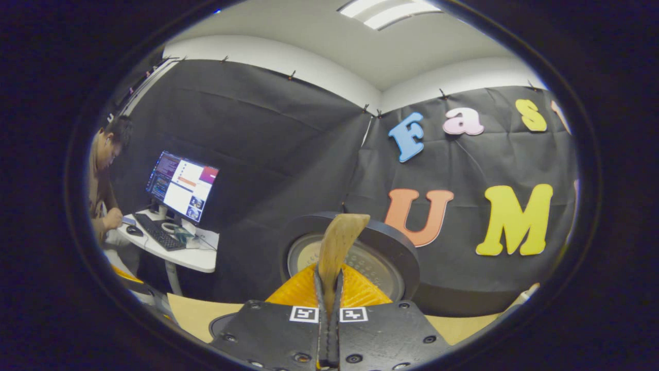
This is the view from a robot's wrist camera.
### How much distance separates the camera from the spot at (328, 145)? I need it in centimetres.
104.1 centimetres.

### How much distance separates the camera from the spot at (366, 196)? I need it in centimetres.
100.1 centimetres.

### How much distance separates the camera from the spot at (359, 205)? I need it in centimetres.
100.2 centimetres.

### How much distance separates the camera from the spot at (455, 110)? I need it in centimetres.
64.7 centimetres.

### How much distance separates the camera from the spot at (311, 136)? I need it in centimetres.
102.3 centimetres.

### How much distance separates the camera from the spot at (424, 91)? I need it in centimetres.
121.6 centimetres.

